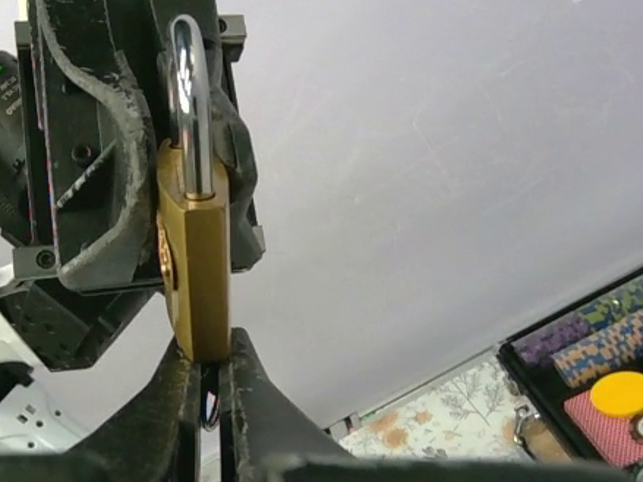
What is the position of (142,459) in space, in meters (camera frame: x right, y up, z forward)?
(-0.021, -0.026, 0.072)

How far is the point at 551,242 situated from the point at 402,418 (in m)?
0.283

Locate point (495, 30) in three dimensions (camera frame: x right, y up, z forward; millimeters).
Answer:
(180, 224, 719)

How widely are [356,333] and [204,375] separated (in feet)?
2.351

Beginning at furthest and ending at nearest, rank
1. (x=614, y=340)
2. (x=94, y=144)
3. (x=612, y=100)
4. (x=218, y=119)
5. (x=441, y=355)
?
(x=441, y=355), (x=612, y=100), (x=614, y=340), (x=94, y=144), (x=218, y=119)

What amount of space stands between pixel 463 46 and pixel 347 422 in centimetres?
45.6

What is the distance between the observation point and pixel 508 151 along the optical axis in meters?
0.769

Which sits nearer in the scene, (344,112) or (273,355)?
(344,112)

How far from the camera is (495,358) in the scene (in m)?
0.742

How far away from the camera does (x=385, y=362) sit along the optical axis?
2.769 feet

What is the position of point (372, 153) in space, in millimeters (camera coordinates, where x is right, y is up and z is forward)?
(54, 99, 743)

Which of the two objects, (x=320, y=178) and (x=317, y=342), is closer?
(x=320, y=178)

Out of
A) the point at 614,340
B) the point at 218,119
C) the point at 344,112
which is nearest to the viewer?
the point at 218,119

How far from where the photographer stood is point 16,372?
0.491 metres

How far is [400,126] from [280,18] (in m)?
0.179

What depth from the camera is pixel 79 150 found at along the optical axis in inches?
7.19

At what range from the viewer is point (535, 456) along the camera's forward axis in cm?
60.1

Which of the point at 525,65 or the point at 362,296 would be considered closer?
the point at 525,65

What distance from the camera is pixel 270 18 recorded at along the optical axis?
0.673m

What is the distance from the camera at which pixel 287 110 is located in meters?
0.710

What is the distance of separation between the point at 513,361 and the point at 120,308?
1.531ft

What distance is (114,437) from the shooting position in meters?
0.080

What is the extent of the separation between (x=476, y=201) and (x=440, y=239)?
6.0 cm
